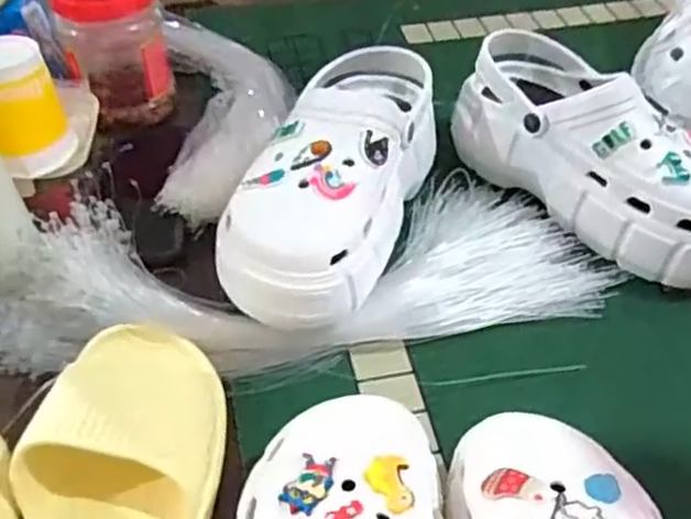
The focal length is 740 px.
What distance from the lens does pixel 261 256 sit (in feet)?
1.515

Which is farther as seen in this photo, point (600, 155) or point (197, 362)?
point (600, 155)

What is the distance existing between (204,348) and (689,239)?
1.122 feet

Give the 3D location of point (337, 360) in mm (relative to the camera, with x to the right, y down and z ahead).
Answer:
(-6, 69, 505)

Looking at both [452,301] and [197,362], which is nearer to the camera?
[197,362]

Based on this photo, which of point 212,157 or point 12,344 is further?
point 212,157

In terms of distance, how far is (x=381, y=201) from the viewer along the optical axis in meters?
0.512

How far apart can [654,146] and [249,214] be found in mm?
290

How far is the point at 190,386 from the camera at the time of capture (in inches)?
18.12

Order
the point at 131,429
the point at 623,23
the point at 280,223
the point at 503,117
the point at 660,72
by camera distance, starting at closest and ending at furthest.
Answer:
the point at 131,429 → the point at 280,223 → the point at 503,117 → the point at 660,72 → the point at 623,23

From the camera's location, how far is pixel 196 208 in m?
0.591

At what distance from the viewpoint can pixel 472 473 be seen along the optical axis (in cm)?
37.0

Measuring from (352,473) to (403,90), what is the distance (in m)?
0.363

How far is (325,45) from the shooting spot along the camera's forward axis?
78.5cm

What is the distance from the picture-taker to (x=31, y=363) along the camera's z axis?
49.9 cm

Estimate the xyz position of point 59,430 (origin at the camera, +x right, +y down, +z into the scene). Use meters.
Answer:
(-0.153, 0.092, 0.396)

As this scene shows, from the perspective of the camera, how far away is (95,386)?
432 millimetres

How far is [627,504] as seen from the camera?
0.352m

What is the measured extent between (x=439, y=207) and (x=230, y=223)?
0.193 metres

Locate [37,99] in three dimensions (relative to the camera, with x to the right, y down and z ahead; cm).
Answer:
(-22.4, -11.7, 53.8)

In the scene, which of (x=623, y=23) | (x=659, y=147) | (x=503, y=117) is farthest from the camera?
(x=623, y=23)

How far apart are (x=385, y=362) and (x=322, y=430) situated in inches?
4.94

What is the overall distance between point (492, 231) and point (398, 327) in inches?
4.49
